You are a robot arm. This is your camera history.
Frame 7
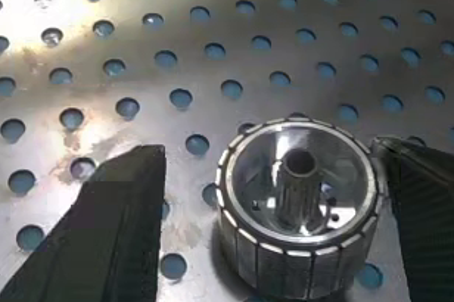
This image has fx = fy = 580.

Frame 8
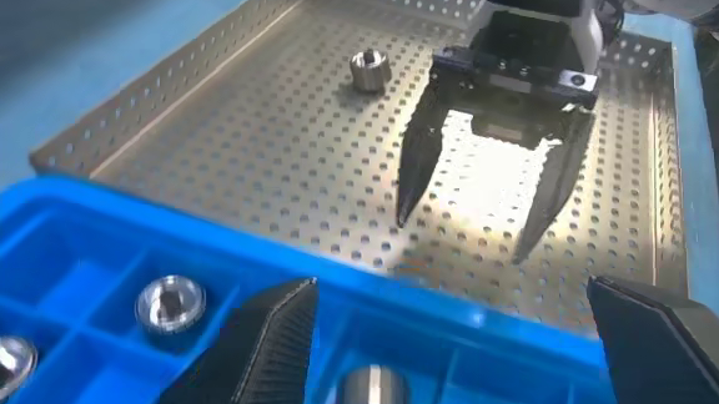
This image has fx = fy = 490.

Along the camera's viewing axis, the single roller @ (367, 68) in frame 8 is 41.5 cm out.
